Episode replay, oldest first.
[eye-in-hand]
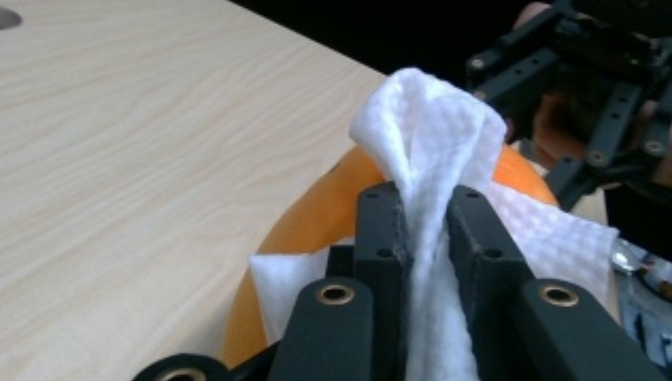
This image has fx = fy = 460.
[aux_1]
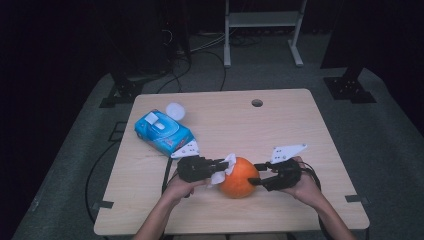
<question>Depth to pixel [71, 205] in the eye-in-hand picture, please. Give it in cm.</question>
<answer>24.6 centimetres</answer>
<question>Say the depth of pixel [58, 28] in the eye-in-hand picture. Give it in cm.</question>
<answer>38.8 centimetres</answer>
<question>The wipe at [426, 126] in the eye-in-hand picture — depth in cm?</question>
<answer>10.8 centimetres</answer>
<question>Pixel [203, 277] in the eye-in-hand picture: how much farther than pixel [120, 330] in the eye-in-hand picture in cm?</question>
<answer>3.2 centimetres</answer>
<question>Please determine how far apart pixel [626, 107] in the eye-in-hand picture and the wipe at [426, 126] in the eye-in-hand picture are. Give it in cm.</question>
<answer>11.4 centimetres</answer>
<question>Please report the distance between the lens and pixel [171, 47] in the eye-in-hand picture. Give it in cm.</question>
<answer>41.7 centimetres</answer>
